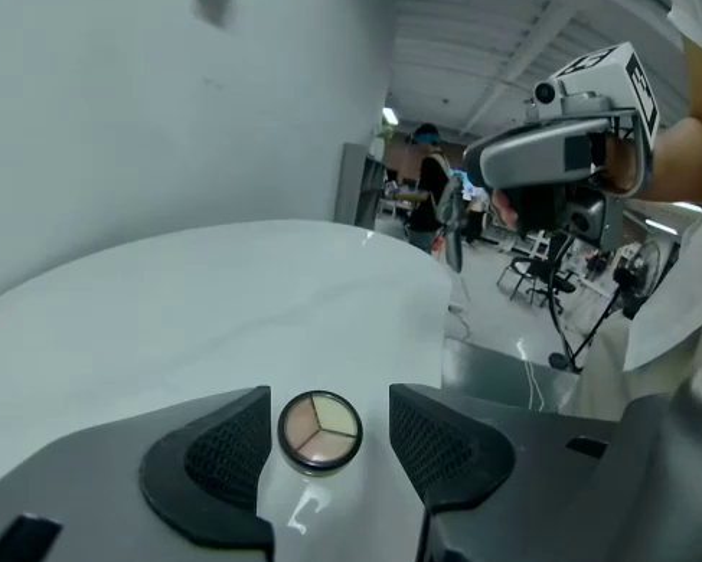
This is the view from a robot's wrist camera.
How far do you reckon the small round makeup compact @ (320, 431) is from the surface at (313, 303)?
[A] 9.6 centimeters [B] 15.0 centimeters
[B]
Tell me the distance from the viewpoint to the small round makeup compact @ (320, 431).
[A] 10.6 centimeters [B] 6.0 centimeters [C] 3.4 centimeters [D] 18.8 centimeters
[A]
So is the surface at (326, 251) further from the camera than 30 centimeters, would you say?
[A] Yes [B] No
[A]
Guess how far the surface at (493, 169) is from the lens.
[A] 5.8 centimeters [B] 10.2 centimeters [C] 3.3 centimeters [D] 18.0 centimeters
[B]
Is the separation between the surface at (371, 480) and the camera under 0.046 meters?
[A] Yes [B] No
[B]
